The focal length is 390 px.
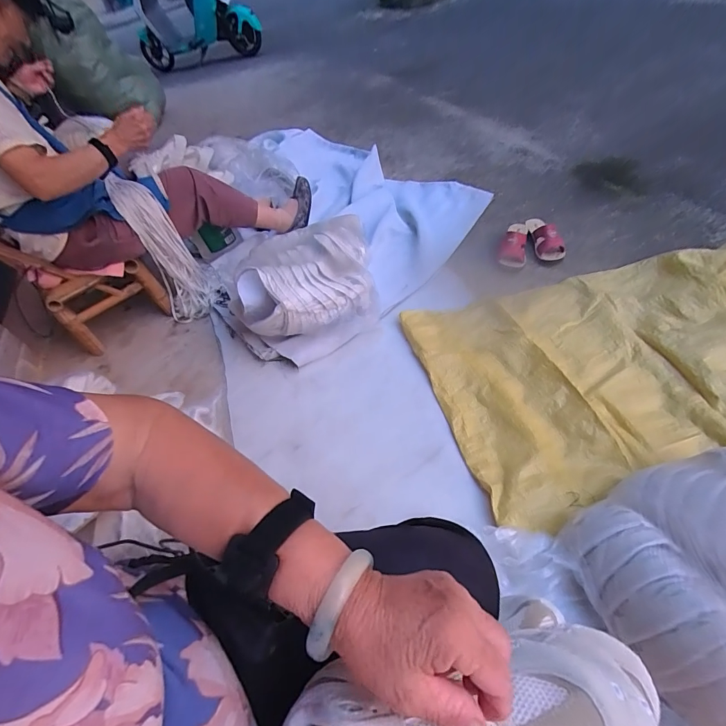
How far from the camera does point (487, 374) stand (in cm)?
97.2

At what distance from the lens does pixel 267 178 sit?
1.650 meters

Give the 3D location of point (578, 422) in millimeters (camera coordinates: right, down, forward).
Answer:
(461, 128, 844)

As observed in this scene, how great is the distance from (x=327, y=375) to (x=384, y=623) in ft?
2.745

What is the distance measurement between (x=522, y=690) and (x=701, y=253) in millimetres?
1291

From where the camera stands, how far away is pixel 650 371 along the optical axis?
0.938m

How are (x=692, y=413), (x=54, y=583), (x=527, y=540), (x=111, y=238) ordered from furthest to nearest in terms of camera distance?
(x=111, y=238) > (x=692, y=413) > (x=527, y=540) > (x=54, y=583)

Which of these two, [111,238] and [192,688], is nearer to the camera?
[192,688]

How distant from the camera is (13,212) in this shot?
3.206 feet

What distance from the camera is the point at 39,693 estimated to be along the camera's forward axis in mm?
161

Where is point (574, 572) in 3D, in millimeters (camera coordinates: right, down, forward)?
(345, 341, 641)

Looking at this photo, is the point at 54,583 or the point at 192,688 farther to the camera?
the point at 192,688

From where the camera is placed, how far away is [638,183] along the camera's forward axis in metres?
1.565

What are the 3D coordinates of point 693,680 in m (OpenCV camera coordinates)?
(0.423, 0.406, 0.504)

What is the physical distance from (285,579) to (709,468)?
2.417ft

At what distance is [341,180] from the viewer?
5.693ft

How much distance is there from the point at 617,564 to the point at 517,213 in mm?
1188

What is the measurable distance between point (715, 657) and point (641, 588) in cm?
9.4

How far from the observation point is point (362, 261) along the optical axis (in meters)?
1.225

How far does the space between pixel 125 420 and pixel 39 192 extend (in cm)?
97.9

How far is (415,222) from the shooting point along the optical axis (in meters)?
1.466

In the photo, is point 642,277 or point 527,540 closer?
point 527,540

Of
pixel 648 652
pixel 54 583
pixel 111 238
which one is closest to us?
pixel 54 583
